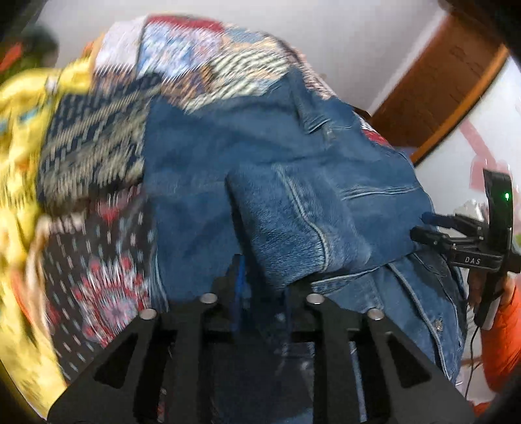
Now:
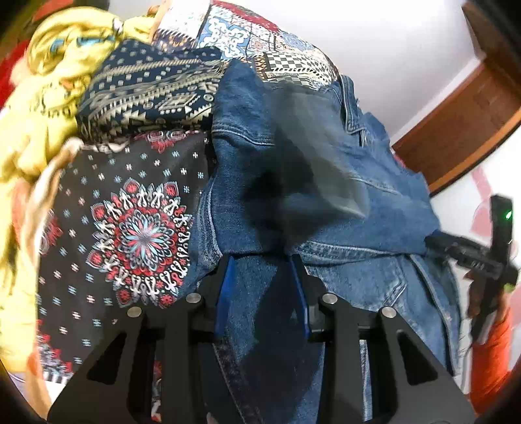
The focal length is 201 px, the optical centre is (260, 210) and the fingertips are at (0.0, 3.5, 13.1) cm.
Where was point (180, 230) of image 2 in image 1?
[143, 296]
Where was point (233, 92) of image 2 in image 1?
[159, 140]
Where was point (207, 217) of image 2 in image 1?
[158, 284]
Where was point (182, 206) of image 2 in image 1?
[140, 273]
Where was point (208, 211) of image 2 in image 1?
[158, 279]
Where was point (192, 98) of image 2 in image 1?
[126, 154]
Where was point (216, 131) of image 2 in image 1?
[148, 192]
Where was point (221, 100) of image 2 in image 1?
[148, 154]
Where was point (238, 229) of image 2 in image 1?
[189, 289]
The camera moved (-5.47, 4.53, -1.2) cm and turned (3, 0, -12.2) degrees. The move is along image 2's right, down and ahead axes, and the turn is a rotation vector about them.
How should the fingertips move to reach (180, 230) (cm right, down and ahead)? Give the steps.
Match in image 1: (143, 296)
Lens distortion: too large to triangulate
Depth ≈ 15.1 cm
Right of the camera ≈ -6.5 cm
Down from the camera ≈ 1.6 cm
Offset = (right, down, depth) - fingertips = (-6.5, 1.6, 15.1) - (0.0, 3.5, 13.1) = (-6.5, -1.9, 2.0) cm
Between the fingers? no
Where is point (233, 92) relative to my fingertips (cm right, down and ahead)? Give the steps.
Match in image 1: (159, 140)
Lens distortion: too large to triangulate
Depth ≈ 18.8 cm
Right of the camera ≈ -2.9 cm
Down from the camera ≈ -12.7 cm
Offset = (right, down, depth) - fingertips = (-2.9, -12.7, 18.8) - (0.0, 3.5, 13.1) = (-2.9, -16.2, 5.7) cm
Between the fingers? no
